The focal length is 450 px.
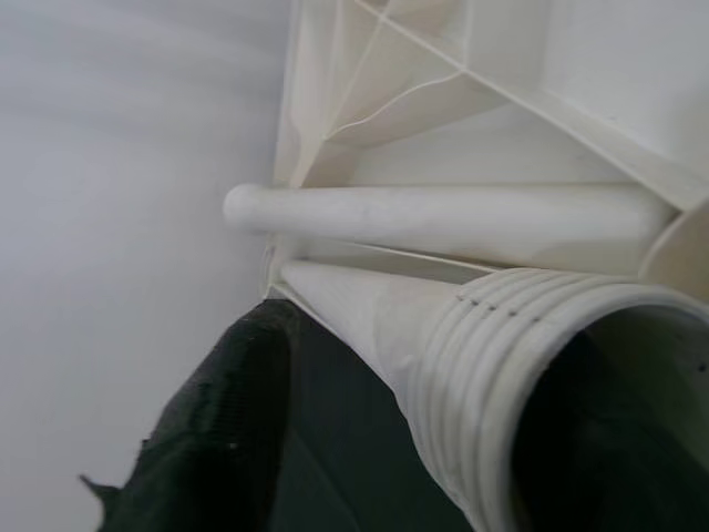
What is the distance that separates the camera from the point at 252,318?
0.299 feet

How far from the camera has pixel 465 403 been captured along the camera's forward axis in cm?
6.9

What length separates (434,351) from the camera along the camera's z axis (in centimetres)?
7.7

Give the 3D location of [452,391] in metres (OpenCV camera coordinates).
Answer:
(0.015, 0.020, 0.072)

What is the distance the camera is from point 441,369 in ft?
0.245

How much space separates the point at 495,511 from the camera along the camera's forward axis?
0.205 ft

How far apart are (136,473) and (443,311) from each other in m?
0.053

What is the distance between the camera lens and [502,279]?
0.076 meters

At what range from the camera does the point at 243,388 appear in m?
0.068

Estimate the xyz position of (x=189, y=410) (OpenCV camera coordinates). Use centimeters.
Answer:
(-2.4, 2.0, 6.3)

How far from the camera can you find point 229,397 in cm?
6.5

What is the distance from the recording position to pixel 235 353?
7.4 centimetres

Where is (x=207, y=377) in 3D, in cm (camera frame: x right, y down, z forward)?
(-2.3, 1.7, 6.9)
